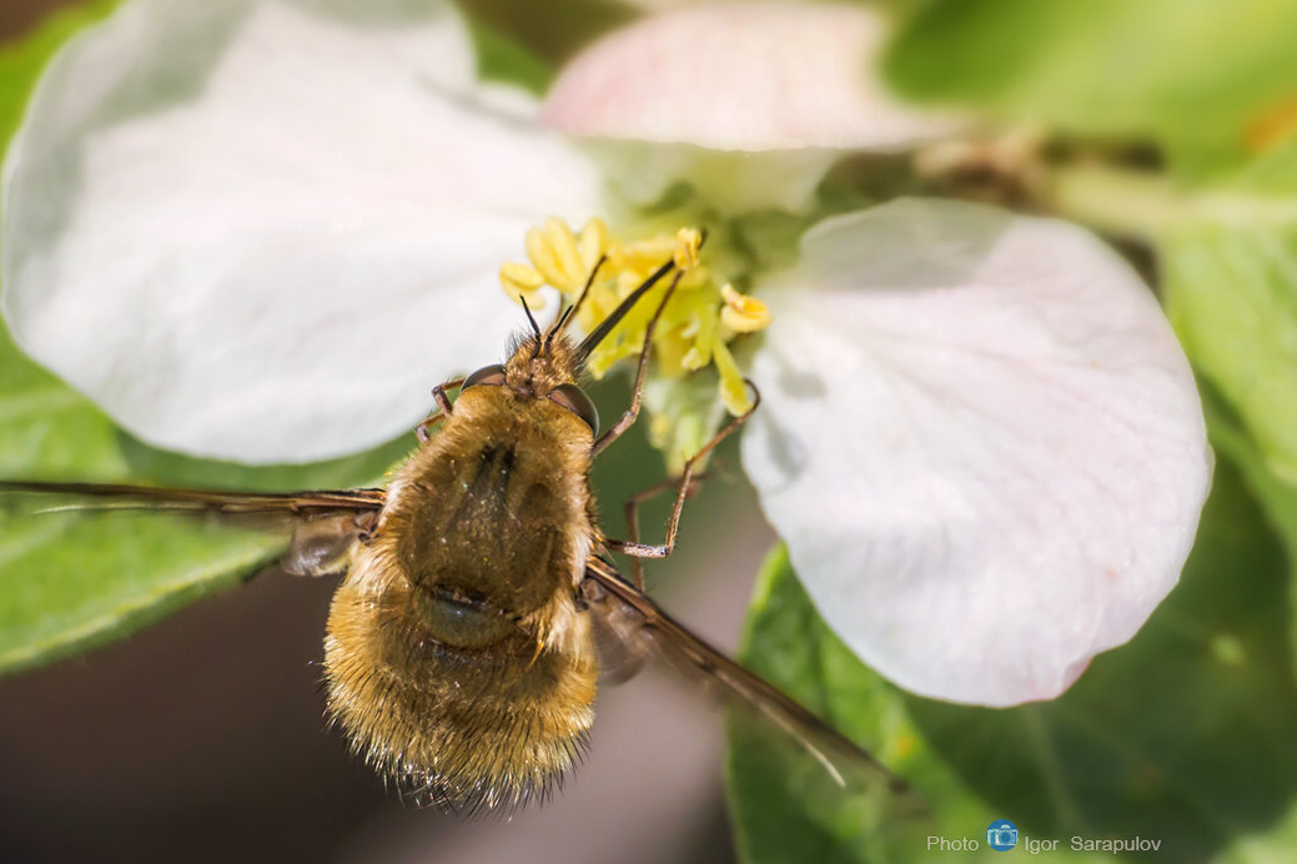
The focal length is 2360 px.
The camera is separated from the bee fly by 2.1 inches.
